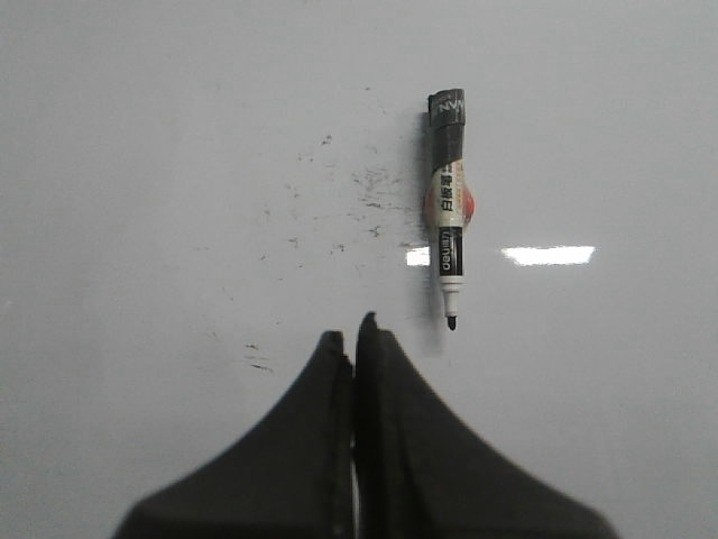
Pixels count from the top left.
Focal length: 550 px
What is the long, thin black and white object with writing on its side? A whiteboard marker
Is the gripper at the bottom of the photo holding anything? No, it's empty
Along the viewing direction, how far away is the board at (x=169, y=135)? 34.3 cm
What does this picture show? A black and white marker is held against a smudged, shiny white surface by a round reddish piece, with dark gripper fingers reaching up from the bottom.
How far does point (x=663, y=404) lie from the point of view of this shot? 33.4 cm
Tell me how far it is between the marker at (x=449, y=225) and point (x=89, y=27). 25.6 cm
